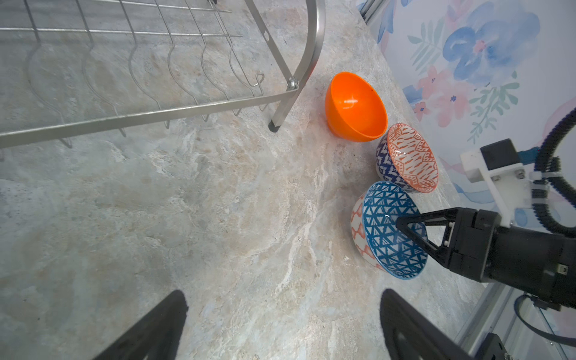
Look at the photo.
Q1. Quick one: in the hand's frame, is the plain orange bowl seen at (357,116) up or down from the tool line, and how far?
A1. 0.027 meters up.

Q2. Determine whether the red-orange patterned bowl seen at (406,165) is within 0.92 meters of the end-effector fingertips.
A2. Yes.

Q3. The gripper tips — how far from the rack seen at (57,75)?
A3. 0.295 meters.

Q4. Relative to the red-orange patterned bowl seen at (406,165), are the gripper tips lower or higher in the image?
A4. Lower.

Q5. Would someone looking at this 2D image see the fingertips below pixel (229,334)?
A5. No.

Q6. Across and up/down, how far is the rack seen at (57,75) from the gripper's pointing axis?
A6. 0.228 meters left; 0.087 meters up.

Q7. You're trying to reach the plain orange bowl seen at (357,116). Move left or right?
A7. Right.

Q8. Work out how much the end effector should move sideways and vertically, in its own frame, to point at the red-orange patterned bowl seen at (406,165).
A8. 0.232 meters right; 0.056 meters down.

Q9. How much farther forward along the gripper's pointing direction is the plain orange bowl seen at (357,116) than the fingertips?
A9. 0.296 meters.

